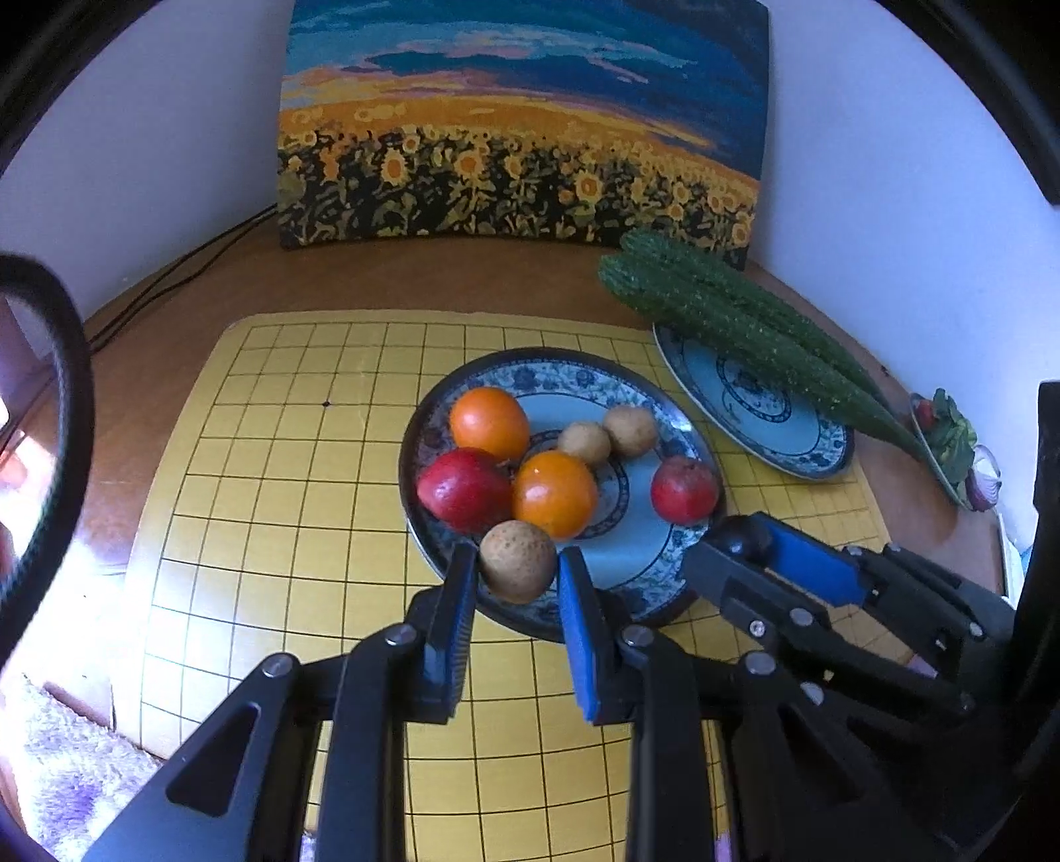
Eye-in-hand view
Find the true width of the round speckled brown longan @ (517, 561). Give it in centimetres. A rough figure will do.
2 centimetres.

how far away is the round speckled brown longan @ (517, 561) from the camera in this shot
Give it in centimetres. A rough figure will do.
11 centimetres.

